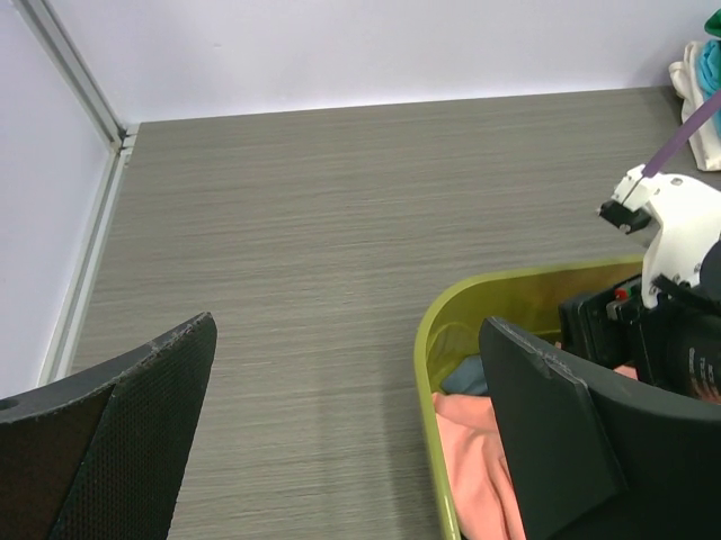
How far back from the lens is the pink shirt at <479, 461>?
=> Roughly 36.6 cm.
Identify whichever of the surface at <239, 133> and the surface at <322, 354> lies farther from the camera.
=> The surface at <239, 133>.
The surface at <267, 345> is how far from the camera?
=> Roughly 50.2 cm.
